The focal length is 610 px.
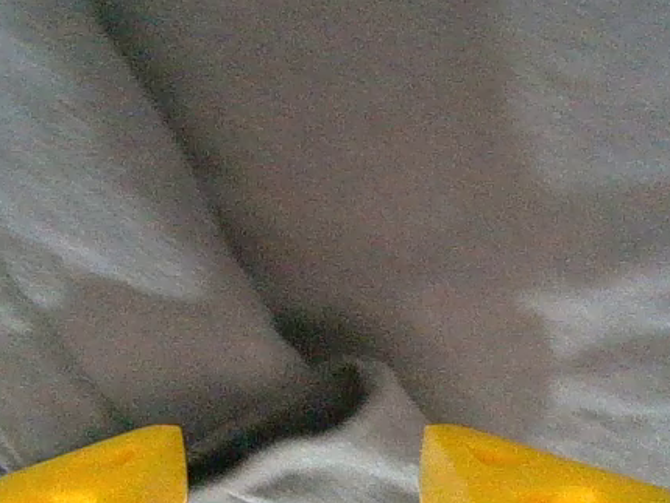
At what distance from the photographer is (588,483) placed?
0.242 ft

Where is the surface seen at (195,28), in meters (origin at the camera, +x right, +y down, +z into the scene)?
(-0.023, -0.037, 0.099)

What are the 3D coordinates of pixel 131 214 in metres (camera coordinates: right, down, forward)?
(-0.037, -0.007, 0.111)

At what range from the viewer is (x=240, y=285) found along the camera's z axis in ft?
0.38

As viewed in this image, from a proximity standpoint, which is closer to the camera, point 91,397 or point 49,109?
point 49,109

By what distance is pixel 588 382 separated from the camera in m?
0.14

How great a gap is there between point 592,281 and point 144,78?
97 millimetres

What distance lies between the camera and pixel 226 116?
106mm

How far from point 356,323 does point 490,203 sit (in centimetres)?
3.7

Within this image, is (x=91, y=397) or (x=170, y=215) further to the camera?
(x=91, y=397)

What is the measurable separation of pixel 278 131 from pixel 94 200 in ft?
0.12

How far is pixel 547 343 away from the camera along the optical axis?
0.14 m

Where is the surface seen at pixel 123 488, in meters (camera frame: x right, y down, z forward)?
(-0.024, 0.027, 0.070)

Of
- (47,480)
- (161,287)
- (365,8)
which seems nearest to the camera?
(47,480)

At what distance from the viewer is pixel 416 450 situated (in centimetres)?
12.9

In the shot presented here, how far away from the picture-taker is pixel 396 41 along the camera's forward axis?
0.10 metres

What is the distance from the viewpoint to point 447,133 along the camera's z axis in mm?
111

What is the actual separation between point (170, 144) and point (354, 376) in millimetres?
55

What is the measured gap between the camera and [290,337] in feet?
0.43

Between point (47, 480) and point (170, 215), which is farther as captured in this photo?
point (170, 215)

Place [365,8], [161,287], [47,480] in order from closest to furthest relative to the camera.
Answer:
[47,480], [365,8], [161,287]

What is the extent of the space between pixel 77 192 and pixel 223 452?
59mm
